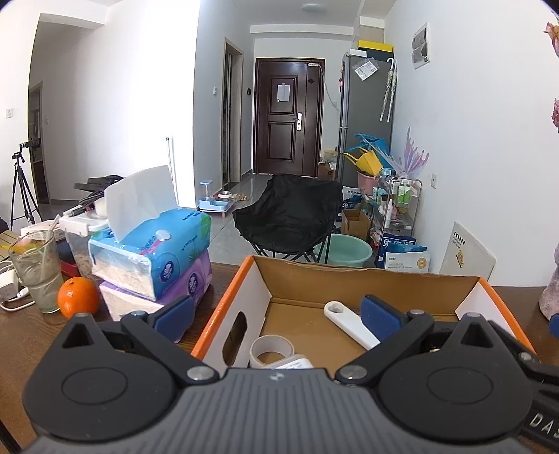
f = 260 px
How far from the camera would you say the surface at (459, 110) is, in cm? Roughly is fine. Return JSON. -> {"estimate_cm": 103}
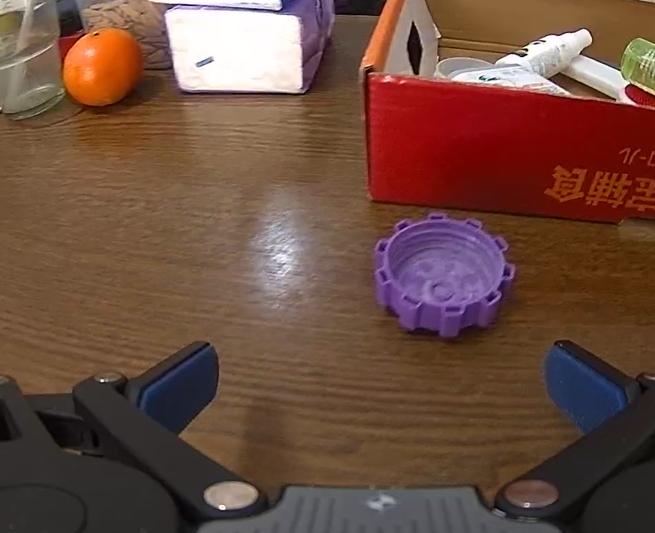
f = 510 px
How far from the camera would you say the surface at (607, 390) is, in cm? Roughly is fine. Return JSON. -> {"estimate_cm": 10}
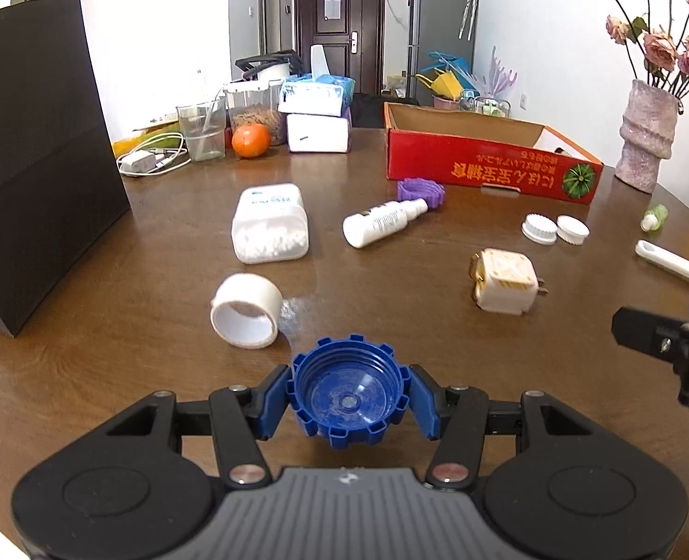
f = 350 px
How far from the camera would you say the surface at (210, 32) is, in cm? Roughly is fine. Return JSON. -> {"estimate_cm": 201}
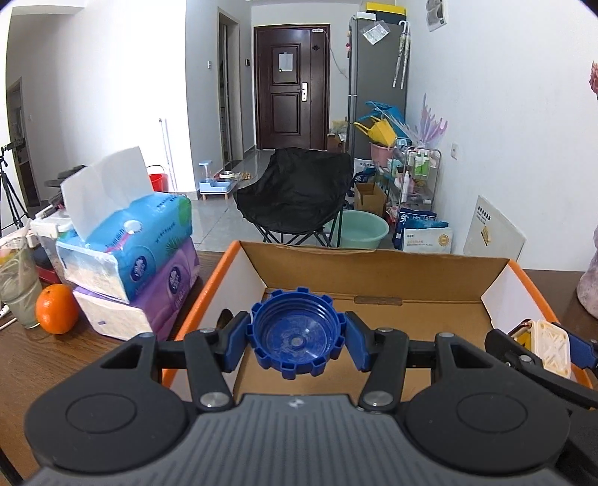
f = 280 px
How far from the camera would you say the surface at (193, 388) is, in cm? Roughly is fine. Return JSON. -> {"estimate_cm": 6}
